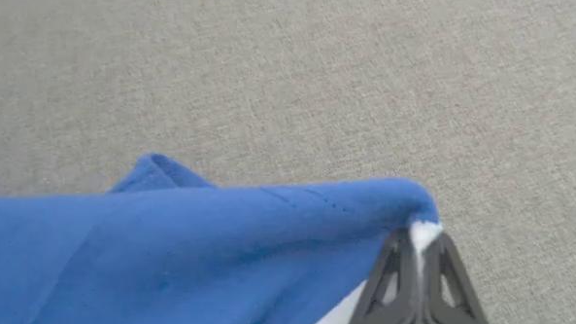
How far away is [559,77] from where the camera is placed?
0.616ft

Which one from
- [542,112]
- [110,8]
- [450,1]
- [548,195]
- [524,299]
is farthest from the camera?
[110,8]

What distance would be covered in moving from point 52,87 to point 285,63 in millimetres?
106

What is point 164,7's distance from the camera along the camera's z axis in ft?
0.90

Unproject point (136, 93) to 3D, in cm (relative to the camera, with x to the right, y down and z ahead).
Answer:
(-6.4, -2.9, 23.2)

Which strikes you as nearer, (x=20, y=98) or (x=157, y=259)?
(x=157, y=259)

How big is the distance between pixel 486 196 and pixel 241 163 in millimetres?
93

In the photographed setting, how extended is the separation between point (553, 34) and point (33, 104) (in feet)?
0.78

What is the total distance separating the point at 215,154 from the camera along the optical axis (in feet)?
0.66

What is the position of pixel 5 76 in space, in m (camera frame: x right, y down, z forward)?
(-0.130, -0.040, 0.263)

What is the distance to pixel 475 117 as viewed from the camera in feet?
0.60

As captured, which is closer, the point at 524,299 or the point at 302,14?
the point at 524,299

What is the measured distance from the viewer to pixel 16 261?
0.17m

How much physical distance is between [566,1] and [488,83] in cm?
7.3

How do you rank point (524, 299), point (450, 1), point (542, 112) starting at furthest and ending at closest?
point (450, 1)
point (542, 112)
point (524, 299)

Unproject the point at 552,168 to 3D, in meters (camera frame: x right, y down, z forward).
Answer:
(0.097, 0.002, 0.162)

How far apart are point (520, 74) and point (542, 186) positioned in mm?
58

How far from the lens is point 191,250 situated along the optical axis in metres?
0.16

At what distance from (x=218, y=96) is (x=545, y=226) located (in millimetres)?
144

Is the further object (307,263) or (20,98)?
(20,98)

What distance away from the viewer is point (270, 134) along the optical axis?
0.20m

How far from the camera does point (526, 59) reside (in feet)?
0.65

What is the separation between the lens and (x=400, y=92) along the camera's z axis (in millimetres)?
198
